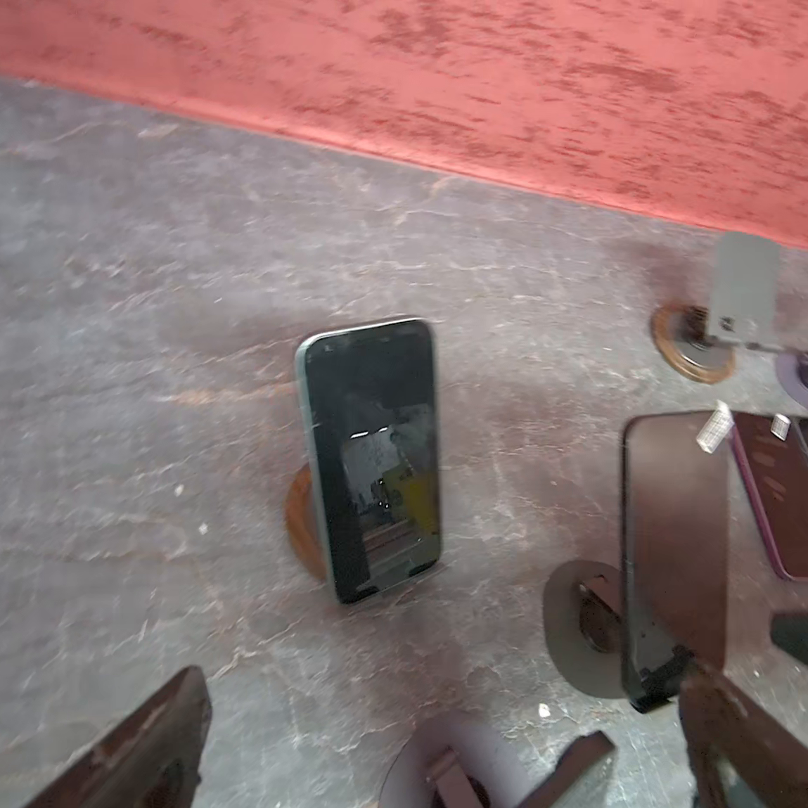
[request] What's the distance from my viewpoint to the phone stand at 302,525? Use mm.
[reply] approximately 300 mm
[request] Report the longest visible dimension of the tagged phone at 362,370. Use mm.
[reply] approximately 143 mm
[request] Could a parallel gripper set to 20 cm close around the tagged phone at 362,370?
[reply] yes
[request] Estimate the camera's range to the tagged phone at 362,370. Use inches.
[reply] approximately 8.9 in
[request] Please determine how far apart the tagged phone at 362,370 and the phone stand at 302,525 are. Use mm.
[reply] approximately 122 mm
